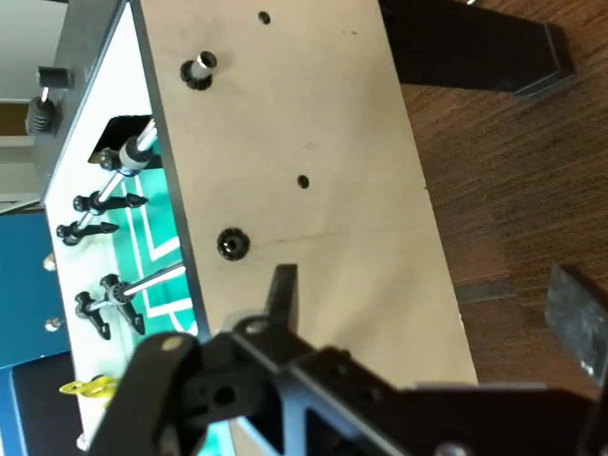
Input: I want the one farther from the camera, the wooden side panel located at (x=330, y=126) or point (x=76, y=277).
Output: Point (x=76, y=277).
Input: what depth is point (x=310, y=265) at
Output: 0.431 metres.
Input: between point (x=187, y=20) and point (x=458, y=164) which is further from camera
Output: Point (x=458, y=164).
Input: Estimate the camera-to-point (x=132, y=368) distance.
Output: 0.102 metres.
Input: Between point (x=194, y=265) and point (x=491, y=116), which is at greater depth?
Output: Point (x=491, y=116).
